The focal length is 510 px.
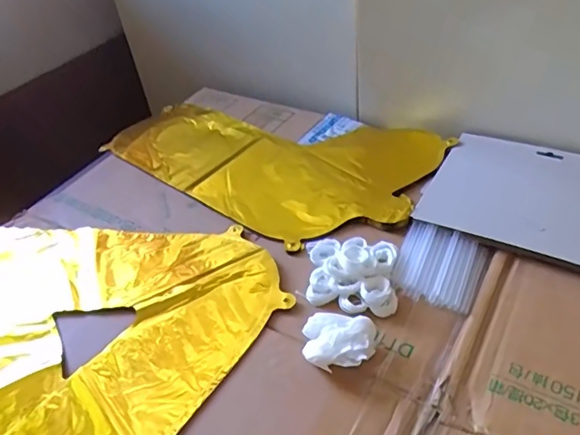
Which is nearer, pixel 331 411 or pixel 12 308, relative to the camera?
pixel 331 411

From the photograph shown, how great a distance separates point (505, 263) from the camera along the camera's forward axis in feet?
1.503

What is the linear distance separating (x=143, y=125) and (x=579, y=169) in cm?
55.3

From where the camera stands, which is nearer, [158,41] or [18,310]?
[18,310]

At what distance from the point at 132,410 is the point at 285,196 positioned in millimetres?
266

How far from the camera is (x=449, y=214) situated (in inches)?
19.43

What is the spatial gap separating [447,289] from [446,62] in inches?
13.84

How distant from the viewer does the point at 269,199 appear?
1.826ft

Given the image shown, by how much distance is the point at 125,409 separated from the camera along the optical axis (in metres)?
0.385

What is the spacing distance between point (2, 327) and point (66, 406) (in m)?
0.136

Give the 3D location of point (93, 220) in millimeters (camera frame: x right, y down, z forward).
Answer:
(-216, 3, 560)

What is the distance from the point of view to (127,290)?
0.469m

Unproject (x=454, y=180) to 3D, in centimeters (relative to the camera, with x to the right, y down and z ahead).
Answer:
(17.1, -3.8, 52.9)

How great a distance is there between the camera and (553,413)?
352 millimetres

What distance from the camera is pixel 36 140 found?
1.033 m

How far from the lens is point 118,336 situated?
1.419ft

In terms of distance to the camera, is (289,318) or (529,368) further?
(289,318)

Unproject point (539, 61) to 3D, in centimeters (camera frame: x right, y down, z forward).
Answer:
(33.3, -20.8, 68.0)

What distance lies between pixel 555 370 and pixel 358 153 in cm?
32.1

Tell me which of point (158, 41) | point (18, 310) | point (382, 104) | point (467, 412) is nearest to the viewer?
point (467, 412)

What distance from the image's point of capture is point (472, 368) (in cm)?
38.5

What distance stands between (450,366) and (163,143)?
45.9 centimetres

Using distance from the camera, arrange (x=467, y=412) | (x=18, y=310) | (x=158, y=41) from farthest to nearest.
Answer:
(x=158, y=41) > (x=18, y=310) > (x=467, y=412)
